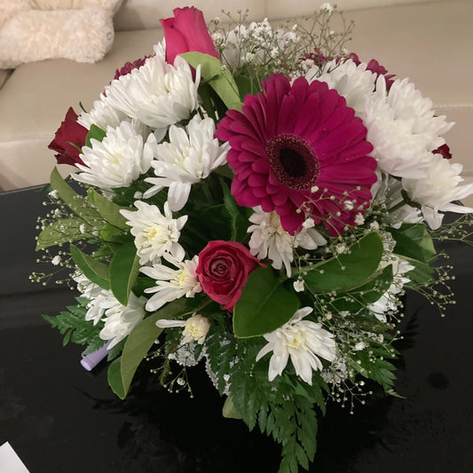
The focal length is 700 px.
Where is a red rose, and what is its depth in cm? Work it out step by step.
Pixel: (224, 271)
Opposite edges: (224, 308), (229, 241)
Size in the image = √((229 − 224)² + (308 − 241)²) = 67 px
Actual size ≈ 4.1 cm
Depth = focal length × actual size / size in the image = 700 × 4.1 / 67 = 42.8 cm
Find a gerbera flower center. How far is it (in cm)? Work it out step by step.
Pixel: (293, 161)
Opposite edges: (274, 137), (311, 185)
Size in the image = √((311 − 274)² + (185 − 137)²) = 61 px
Actual size ≈ 3.9 cm
Depth = focal length × actual size / size in the image = 700 × 3.9 / 61 = 44.8 cm
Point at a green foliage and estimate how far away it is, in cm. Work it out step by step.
Pixel: (145, 342)
Opposite edges: (111, 387), (179, 299)
Size in the image = √((179 − 111)² + (387 − 299)²) = 111 px
Actual size ≈ 7.5 cm
Depth = focal length × actual size / size in the image = 700 × 7.5 / 111 = 47.3 cm
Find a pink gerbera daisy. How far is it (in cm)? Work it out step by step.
Pixel: (300, 154)
Opposite edges: (245, 99), (362, 211)
Size in the image = √((362 − 245)² + (211 − 99)²) = 162 px
Actual size ≈ 9.9 cm
Depth = focal length × actual size / size in the image = 700 × 9.9 / 162 = 42.8 cm
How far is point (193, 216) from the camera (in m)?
0.490
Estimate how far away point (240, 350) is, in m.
0.499
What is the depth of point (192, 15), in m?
0.462
